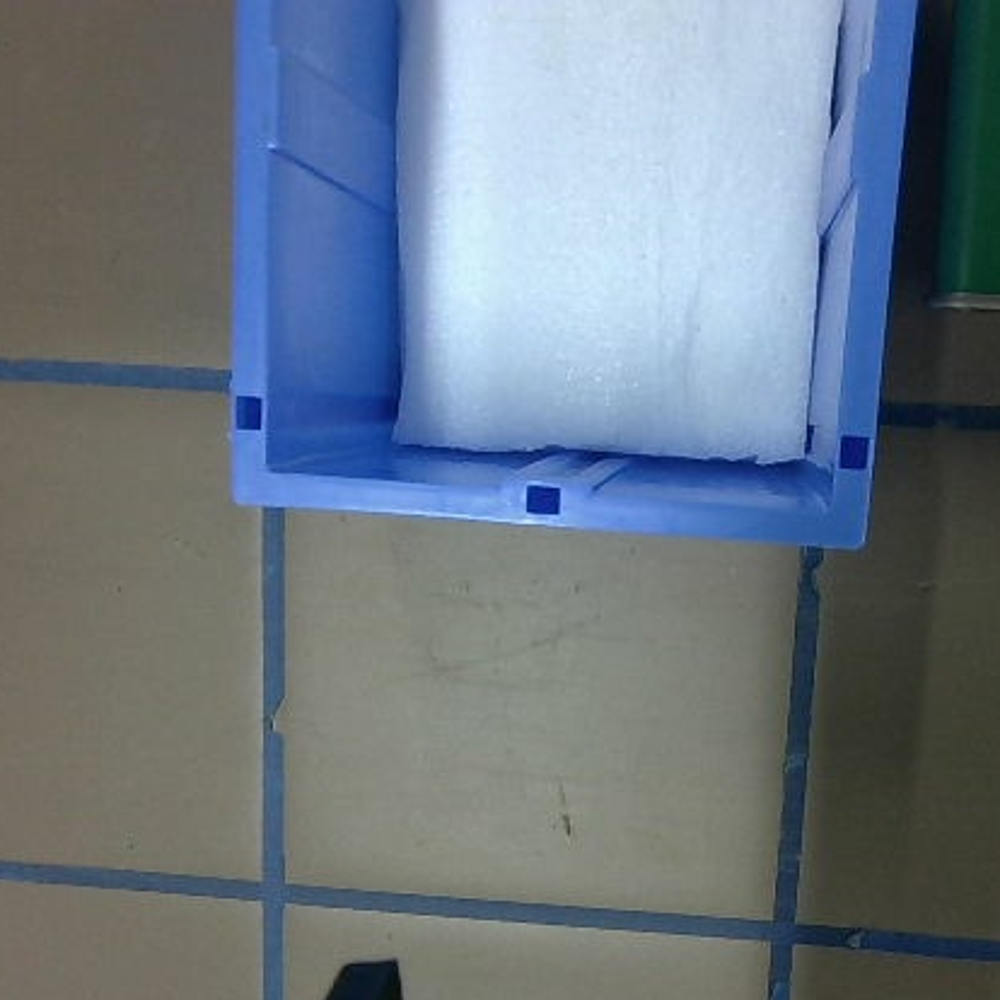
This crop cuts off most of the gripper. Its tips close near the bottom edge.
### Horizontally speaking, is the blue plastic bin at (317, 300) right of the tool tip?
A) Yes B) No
B)

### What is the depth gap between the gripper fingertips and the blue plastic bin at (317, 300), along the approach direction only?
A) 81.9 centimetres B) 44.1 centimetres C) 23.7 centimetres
C)

